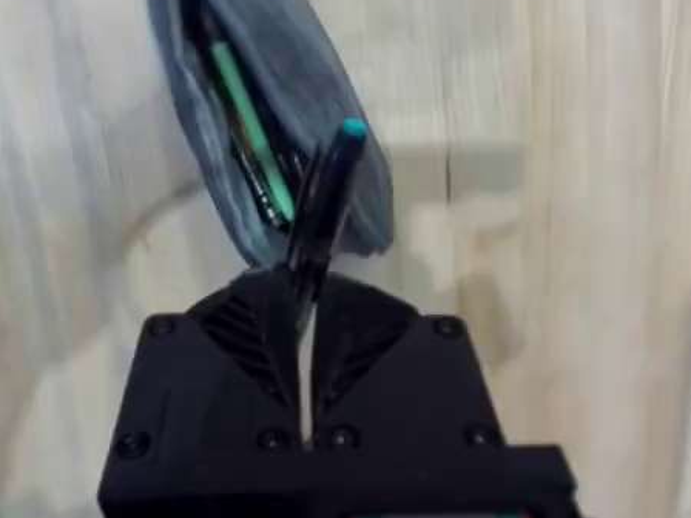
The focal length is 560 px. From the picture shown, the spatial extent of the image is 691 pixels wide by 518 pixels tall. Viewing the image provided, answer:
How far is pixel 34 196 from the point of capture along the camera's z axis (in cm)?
37.2

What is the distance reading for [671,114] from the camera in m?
0.379

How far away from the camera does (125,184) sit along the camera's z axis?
0.373 m

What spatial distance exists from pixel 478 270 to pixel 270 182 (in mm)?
158

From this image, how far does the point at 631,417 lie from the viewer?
430 mm

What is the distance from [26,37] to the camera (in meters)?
0.348

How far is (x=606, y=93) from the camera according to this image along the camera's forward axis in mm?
374

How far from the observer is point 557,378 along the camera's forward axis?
1.378 feet

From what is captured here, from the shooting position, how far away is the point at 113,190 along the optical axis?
1.226 feet

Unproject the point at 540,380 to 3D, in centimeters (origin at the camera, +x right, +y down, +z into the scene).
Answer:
(13.9, 8.7, 42.0)

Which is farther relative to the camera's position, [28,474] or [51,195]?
[28,474]

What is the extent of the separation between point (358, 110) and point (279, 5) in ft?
0.246

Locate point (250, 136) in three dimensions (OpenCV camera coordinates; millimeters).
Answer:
(-57, -74, 335)

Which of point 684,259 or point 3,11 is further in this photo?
point 684,259

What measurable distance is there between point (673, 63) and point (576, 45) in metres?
0.063

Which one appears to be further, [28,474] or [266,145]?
[28,474]

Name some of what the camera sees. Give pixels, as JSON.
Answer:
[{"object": "black pen", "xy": [324, 207]}]

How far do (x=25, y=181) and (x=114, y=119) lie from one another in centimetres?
7.7
